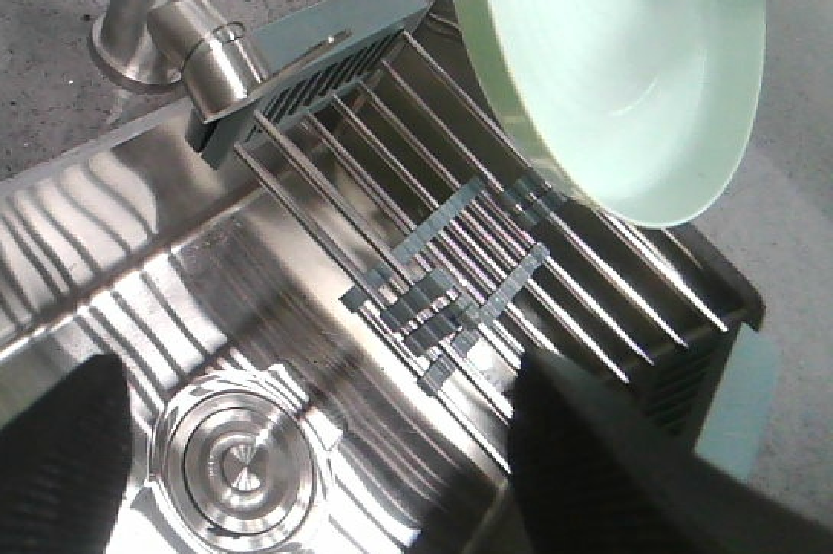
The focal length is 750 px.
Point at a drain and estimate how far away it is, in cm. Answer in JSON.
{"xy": [239, 466], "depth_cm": 53.7}
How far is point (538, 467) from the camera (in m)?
0.107
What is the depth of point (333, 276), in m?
0.643
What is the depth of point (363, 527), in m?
0.551
